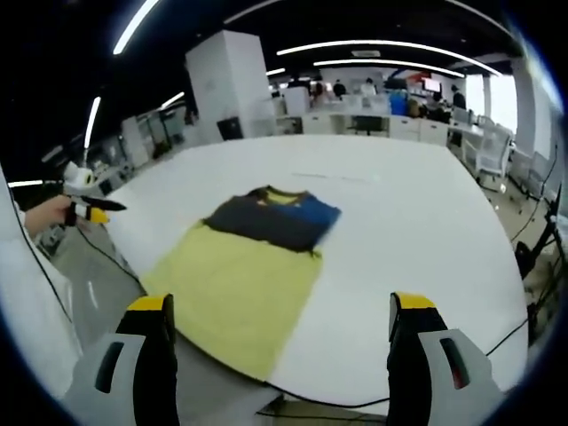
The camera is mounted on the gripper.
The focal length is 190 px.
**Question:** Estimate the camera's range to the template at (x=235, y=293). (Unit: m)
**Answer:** Roughly 0.300 metres.

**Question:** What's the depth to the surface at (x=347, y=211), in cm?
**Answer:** Roughly 43.6 centimetres.

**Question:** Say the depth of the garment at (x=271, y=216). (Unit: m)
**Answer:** Roughly 0.465 metres.

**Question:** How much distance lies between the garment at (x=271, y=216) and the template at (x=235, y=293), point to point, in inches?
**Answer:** Roughly 8.6 inches.

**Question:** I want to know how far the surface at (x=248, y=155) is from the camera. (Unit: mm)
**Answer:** Roughly 991 millimetres.

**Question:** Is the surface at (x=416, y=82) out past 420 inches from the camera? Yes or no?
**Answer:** No.

